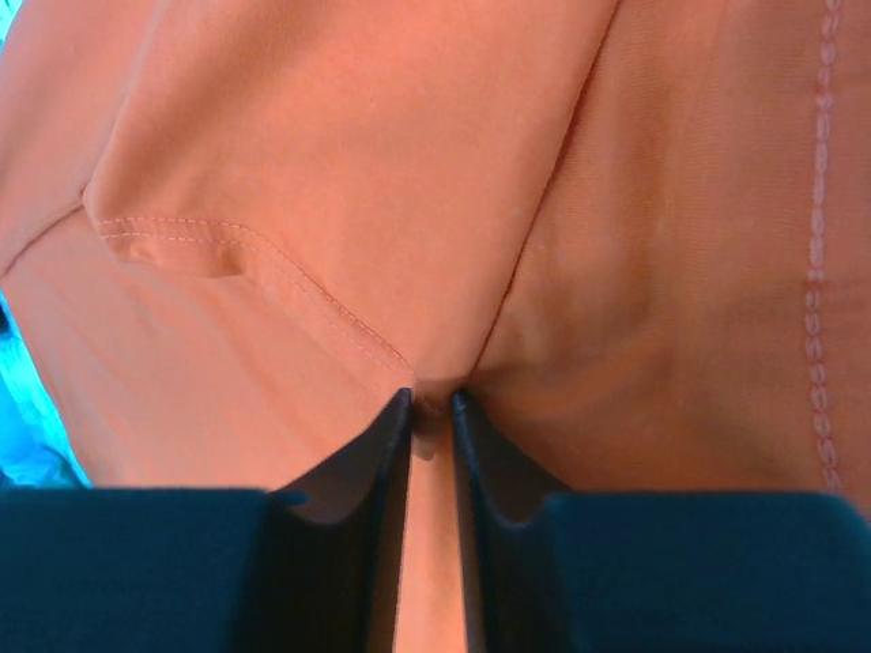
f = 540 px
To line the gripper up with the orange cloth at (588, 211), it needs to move 3 cm to the right.
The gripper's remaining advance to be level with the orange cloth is 1 cm.
